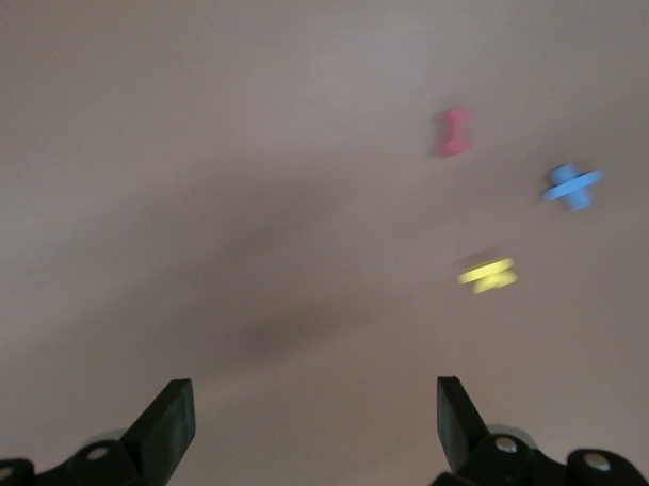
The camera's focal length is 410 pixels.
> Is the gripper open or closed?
The gripper is open.
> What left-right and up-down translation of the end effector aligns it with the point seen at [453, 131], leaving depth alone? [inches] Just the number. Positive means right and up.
[3.7, 4.6]
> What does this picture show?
A slightly blurry view past two black gripper fingers shows three small colorful pieces, one pinkish red, one blue and one yellow, on a plain pale surface.
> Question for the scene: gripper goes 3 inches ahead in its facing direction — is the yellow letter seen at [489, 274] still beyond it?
Yes.
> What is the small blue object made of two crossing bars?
It looks like a letter X.
